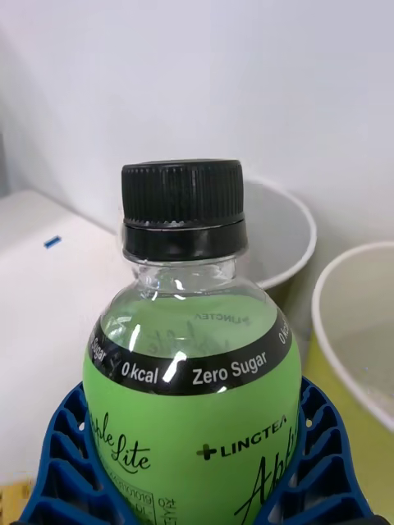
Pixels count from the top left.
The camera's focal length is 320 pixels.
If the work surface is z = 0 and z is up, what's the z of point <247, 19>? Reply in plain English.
Measured up from the work surface, point <247, 19> is at 38.3 centimetres.
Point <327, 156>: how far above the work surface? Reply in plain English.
Point <327, 156> is 27.2 centimetres above the work surface.
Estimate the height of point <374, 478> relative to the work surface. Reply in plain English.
Relative to the work surface, the height of point <374, 478> is 12.1 centimetres.
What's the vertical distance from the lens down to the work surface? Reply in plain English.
The lens's height over the work surface is 42.1 centimetres.
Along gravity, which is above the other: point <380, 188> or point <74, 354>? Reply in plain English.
Of point <380, 188> and point <74, 354>, point <380, 188> is higher.
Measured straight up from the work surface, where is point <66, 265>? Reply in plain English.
Relative to the work surface, the height of point <66, 265> is 0.0 centimetres.
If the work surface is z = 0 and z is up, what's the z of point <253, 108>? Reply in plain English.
Measured up from the work surface, point <253, 108> is at 30.4 centimetres.
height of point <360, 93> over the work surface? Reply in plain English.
Measured up from the work surface, point <360, 93> is at 33.5 centimetres.
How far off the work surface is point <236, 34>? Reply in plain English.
Relative to the work surface, the height of point <236, 34> is 37.0 centimetres.
